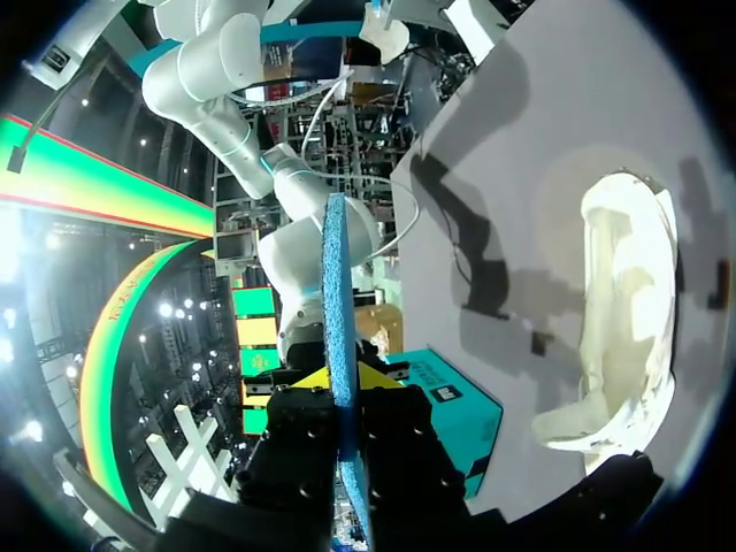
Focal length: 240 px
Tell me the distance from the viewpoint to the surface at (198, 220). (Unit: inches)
The surface at (198, 220) sits about 190.4 inches away.
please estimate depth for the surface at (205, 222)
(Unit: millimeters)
The depth is 5113 millimeters.
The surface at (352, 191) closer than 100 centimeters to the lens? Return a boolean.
false
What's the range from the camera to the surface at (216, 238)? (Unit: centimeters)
The camera is 208.9 centimeters from the surface at (216, 238).
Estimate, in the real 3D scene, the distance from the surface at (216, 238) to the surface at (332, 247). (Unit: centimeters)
Approximately 246.3 centimeters.
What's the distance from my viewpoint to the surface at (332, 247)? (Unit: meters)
Roughly 0.087 meters.
